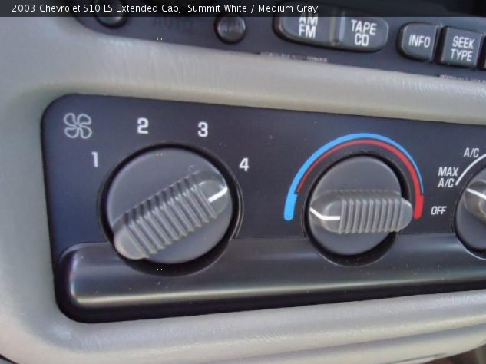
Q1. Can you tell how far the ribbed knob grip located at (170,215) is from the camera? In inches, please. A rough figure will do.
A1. 10

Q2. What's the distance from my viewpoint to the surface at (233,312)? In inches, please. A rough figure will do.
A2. 11

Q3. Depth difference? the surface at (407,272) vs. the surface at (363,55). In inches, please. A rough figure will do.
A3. 2

